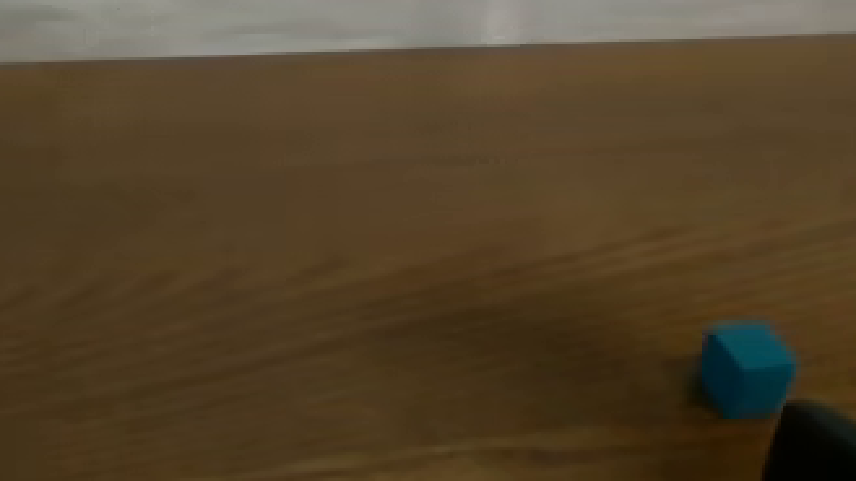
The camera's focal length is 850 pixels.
**what is distance of the blue cube at (748, 370) to the camera
[cm]**
33.3 cm

**Which way must you shift to be aligned with the blue cube at (748, 370): left or right?**
right

